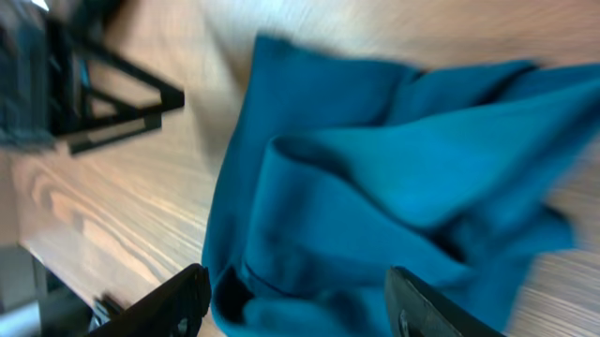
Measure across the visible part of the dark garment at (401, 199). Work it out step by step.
True size ≈ 25.2 cm
Edge pixels: (217, 183), (556, 213)
Apparent size = sqrt((556 - 217)^2 + (213 - 183)^2) = 340 px
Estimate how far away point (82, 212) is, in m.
0.510
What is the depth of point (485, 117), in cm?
17.2
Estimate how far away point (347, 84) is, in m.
0.223
